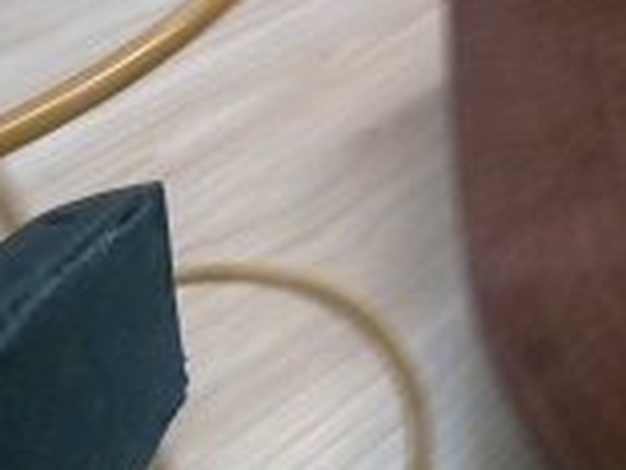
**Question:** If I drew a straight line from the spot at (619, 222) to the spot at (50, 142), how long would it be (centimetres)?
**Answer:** ~29.8 cm

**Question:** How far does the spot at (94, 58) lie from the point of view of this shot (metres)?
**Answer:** Close to 0.457 m.

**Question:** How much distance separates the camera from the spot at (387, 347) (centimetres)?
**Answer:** 29.9 cm, roughly.

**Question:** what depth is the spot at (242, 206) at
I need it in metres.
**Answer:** Looks like 0.363 m.

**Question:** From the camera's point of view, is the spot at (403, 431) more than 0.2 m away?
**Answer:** Yep

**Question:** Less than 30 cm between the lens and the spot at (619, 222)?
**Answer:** Yep

